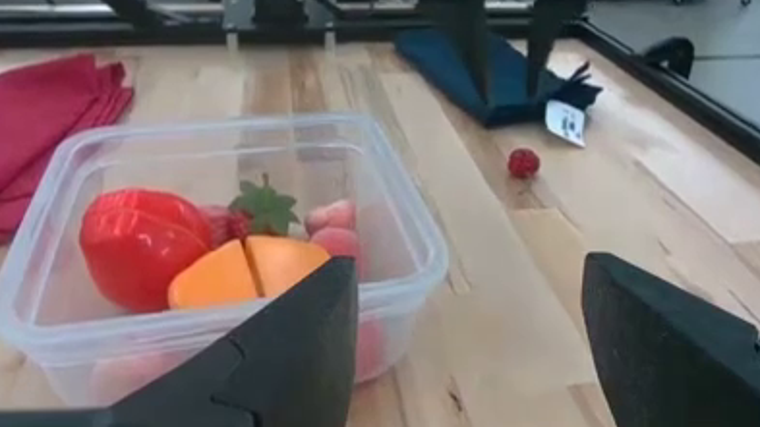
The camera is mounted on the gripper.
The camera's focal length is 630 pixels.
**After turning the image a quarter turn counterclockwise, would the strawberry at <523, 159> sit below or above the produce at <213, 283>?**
Above

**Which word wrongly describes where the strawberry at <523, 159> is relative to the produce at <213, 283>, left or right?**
Left

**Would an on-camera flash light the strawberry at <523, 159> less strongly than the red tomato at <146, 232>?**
Yes

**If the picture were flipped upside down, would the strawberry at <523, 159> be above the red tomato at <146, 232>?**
No

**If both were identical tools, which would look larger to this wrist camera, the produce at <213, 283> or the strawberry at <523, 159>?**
The produce

